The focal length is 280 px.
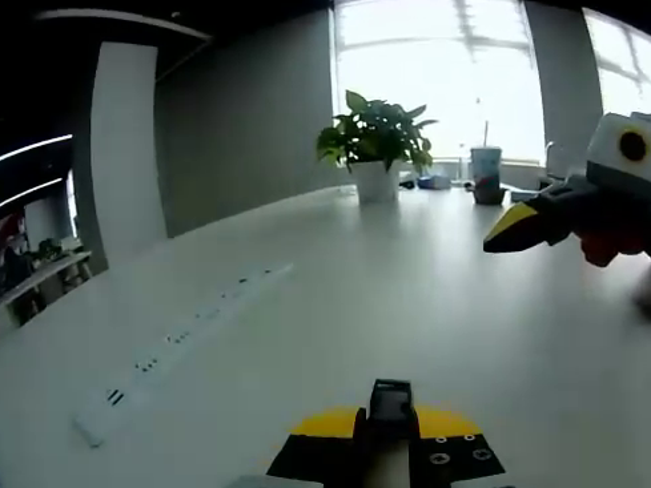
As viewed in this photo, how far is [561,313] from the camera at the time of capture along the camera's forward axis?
168mm

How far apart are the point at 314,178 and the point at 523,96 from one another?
1922 mm

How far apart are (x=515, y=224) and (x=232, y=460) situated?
228 millimetres

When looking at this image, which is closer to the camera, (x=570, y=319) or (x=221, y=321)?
(x=570, y=319)

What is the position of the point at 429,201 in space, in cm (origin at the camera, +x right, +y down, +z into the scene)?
(30.3, -13.2, 79.5)

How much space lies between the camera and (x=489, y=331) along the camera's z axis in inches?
6.77

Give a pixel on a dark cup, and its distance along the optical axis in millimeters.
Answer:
(486, 172), 639 millimeters

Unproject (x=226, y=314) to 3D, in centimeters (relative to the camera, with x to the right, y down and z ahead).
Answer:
(-10.1, 6.7, 26.6)

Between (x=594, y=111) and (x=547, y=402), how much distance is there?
104.52 inches

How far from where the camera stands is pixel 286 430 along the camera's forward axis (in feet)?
0.406

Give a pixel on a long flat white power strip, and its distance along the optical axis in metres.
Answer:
(175, 349), 0.215 metres

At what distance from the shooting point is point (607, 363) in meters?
0.100

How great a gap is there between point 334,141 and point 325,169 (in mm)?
1516

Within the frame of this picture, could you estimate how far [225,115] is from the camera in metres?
2.509

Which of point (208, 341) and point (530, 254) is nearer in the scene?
point (208, 341)

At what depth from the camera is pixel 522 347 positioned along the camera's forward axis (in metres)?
0.146

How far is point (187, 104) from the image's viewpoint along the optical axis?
262.5 centimetres

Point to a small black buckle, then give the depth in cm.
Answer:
[389,403], 11.1 cm

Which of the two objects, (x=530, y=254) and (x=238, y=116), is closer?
(x=530, y=254)

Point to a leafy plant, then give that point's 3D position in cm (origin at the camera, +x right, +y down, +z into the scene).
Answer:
(373,142), at (12.4, -28.5, 75.0)

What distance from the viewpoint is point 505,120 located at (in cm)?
179.0
